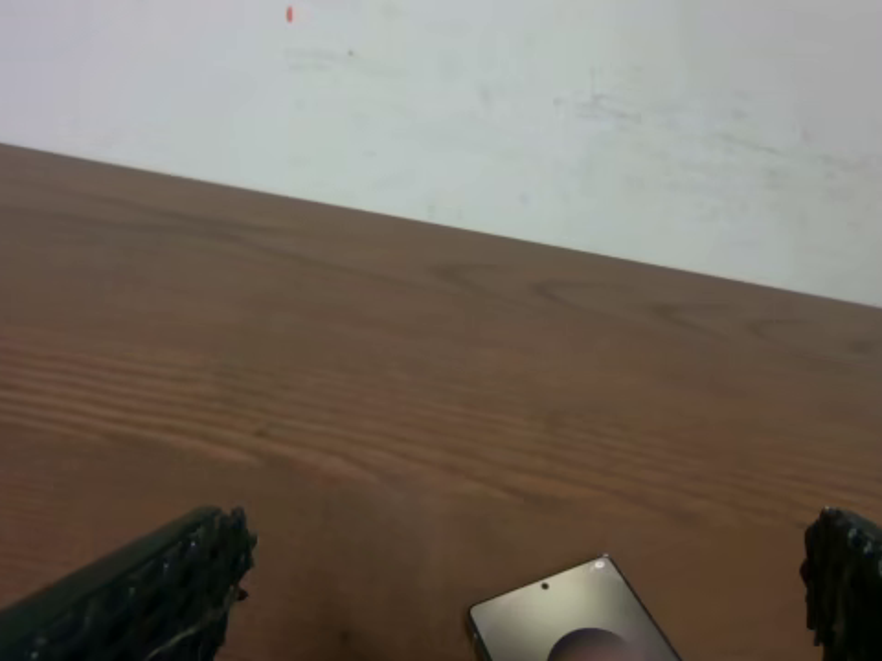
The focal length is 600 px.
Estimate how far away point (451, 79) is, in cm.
55.0
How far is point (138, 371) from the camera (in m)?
0.351
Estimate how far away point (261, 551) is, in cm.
27.0
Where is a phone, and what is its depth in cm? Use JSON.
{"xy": [574, 617], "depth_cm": 26.2}
